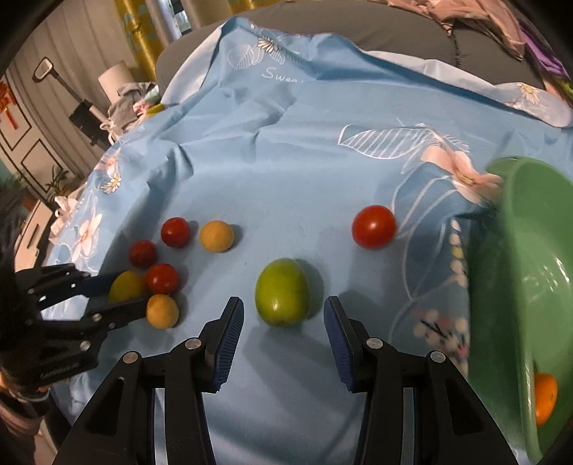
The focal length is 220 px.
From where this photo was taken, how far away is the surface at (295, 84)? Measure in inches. about 13.2in
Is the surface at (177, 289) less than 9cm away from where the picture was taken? no
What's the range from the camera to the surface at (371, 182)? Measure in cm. about 17.4cm
